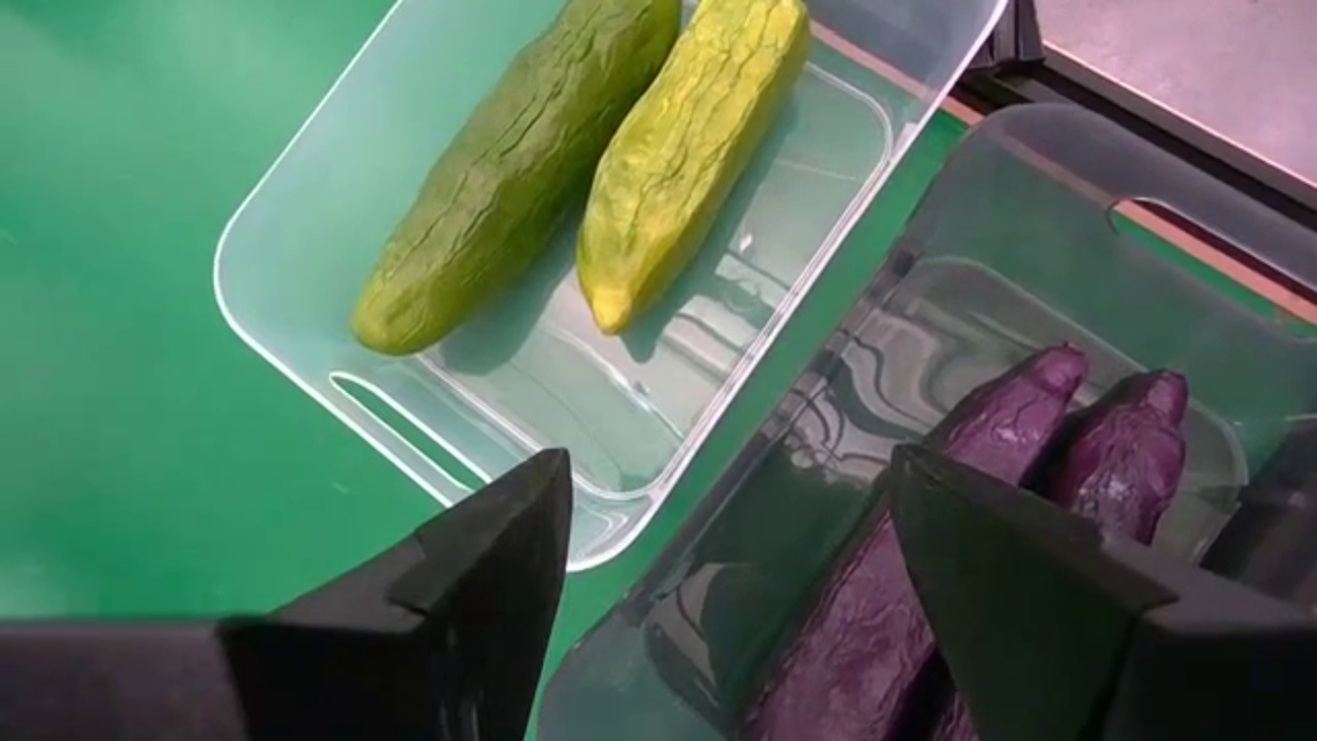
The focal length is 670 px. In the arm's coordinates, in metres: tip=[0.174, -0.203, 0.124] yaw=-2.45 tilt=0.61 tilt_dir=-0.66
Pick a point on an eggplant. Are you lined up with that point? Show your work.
Eggplant: at (844, 690)
Spot straight below the gripper: (741, 502)
Offset right in the picture: about 0.027 m
Offset up in the picture: about -0.049 m
Picture right, in the arm's axes = (cos(yaw), sin(yaw)) = (cos(-2.45), sin(-2.45)) = (-0.770, -0.638)
Picture up, in the arm's axes = (-sin(yaw), cos(yaw)) = (0.638, -0.770)
Move = offset right * picture right + offset up * picture up = 0.027 * (-0.770, -0.638) + (-0.049) * (0.638, -0.770) = (-0.052, 0.021) m
Goal = tip + move = (0.174, -0.203) + (-0.052, 0.021) = (0.122, -0.182) m
Distance to move = sqrt((-0.052)^2 + 0.021^2) = 0.056 m
Lined up (within 0.02 m)? 0.056 >= 0.02, so no
